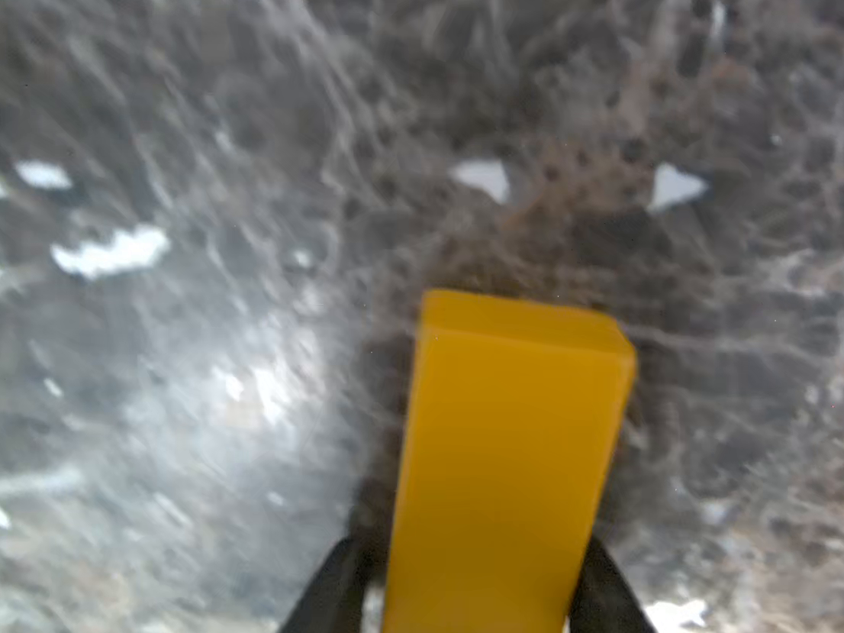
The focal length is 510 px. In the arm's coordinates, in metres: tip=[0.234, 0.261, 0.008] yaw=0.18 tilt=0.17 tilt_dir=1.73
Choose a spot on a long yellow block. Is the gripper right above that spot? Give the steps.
Long yellow block: at (513, 549)
Going straight down, the gripper lands at: (466, 552)
Offset right in the picture ≈ 0.007 m
Offset up in the picture ≈ 0.017 m
Picture right, in the arm's axes = (cos(yaw), sin(yaw)) = (cos(0.18), sin(0.18)) = (0.984, 0.179)
Picture up, in the arm's axes = (-sin(yaw), cos(yaw)) = (-0.179, 0.984)
Move = offset right × picture right + offset up × picture up = 0.007 × (0.984, 0.179) + 0.017 × (-0.179, 0.984) = (0.004, 0.018) m
Target = tip + move = (0.234, 0.261) + (0.004, 0.018) = (0.238, 0.279) m
Length of the move = √(0.004² + 0.018²) = 0.018 m
Lined up (within 0.02 m)? 0.018 < 0.02, so yes
